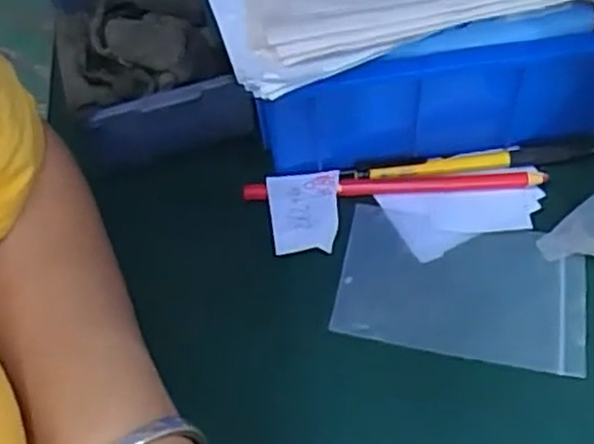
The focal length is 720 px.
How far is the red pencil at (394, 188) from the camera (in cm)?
40.7
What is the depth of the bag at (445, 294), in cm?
37.1
